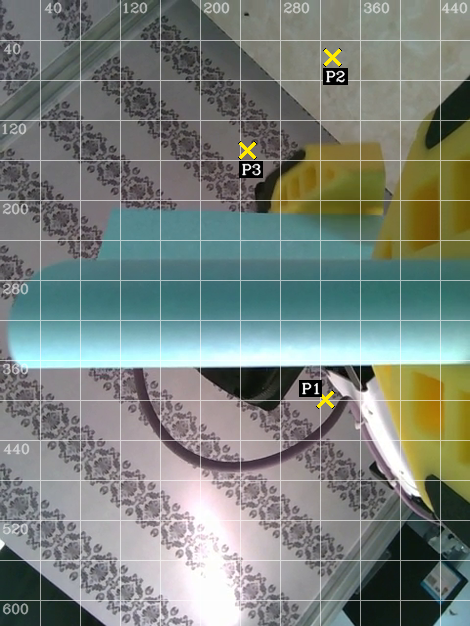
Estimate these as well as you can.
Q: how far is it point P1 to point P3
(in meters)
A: About 0.51 m.
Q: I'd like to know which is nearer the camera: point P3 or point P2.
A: Point P2.
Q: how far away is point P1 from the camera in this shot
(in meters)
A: About 0.74 m.
